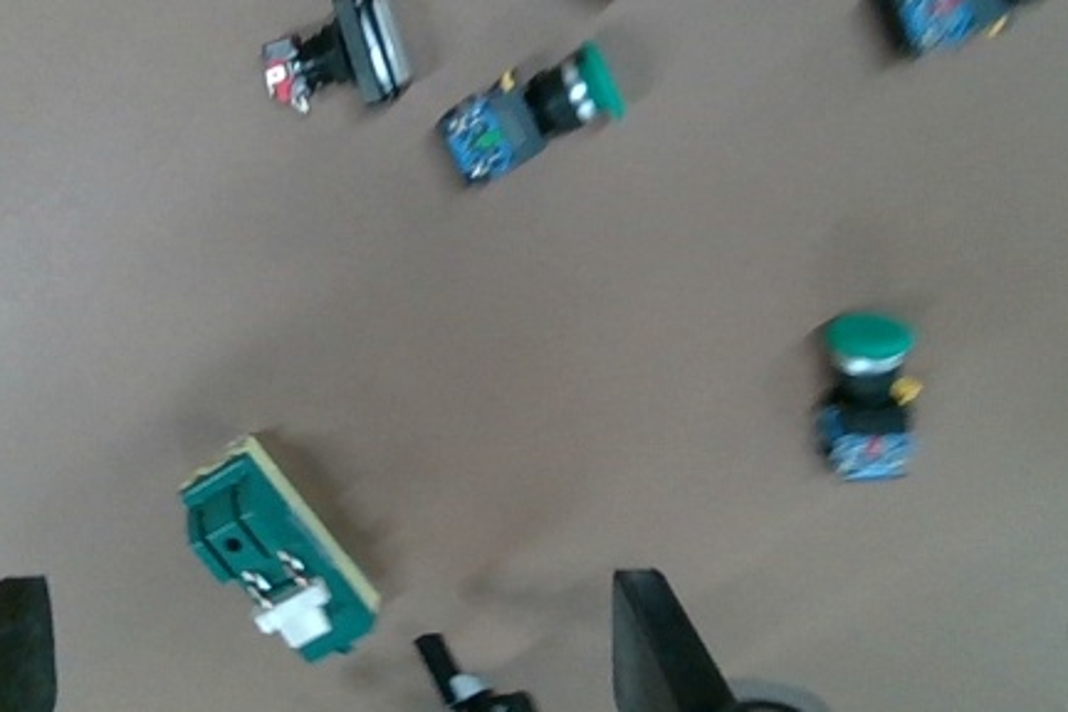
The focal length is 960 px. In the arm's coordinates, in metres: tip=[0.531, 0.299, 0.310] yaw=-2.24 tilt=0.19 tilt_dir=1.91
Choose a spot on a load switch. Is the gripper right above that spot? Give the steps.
Load switch: pixel (275, 547)
Where the gripper would land: (431, 190)
Offset right in the picture: about -0.076 m
Offset up in the picture: about -0.172 m
Picture right, in the arm's axes = (cos(yaw), sin(yaw)) = (cos(-2.24), sin(-2.24)) = (-0.620, -0.784)
Picture up, in the arm's axes = (-sin(yaw), cos(yaw)) = (0.784, -0.620)
Move = offset right * picture right + offset up * picture up = -0.076 * (-0.620, -0.784) + (-0.172) * (0.784, -0.620) = (-0.088, 0.166) m
Goal = tip + move = (0.531, 0.299) + (-0.088, 0.166) = (0.443, 0.465) m
Distance to move = sqrt((-0.088)^2 + 0.166^2) = 0.188 m
Lined up (within 0.02 m)? 0.188 >= 0.02, so no
